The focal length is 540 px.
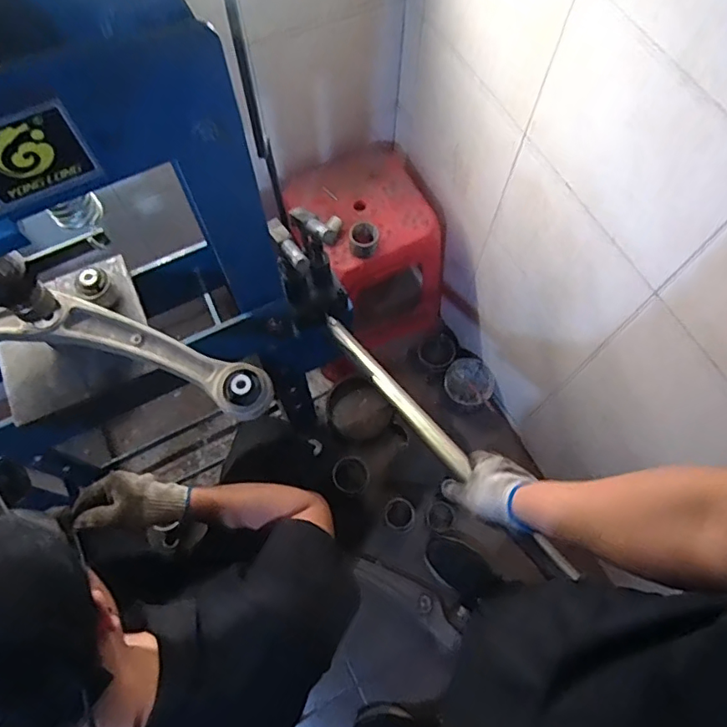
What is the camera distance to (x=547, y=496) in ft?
1.804

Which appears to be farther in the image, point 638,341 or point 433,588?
point 433,588

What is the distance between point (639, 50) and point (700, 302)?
0.300 m

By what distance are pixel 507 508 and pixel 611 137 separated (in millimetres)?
479

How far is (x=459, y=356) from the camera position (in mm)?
1344

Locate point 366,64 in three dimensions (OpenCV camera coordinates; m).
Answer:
(0.006, -0.573, 1.035)

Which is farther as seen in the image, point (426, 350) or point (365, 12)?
point (426, 350)

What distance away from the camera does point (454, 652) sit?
113.2 centimetres

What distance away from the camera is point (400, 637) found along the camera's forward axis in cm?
116.1

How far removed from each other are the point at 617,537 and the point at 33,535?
0.504 m

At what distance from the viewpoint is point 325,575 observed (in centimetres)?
67.5

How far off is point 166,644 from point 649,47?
0.821 metres

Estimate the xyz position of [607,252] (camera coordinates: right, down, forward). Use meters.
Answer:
(0.347, -0.158, 0.768)

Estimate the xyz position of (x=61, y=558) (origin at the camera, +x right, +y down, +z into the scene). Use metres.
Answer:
(-0.265, 0.171, 0.474)

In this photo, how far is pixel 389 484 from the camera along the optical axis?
1.268 m

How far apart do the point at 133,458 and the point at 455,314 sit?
846 millimetres

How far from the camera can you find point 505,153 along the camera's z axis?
88.8 cm

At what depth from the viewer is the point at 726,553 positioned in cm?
37.3

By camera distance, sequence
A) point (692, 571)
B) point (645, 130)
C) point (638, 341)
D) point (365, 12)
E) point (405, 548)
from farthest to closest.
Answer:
point (405, 548)
point (365, 12)
point (638, 341)
point (645, 130)
point (692, 571)

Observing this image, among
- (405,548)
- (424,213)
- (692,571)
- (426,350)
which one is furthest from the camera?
(426,350)

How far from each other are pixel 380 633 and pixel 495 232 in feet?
2.862

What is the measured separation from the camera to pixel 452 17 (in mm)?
844

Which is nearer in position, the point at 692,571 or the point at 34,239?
the point at 692,571
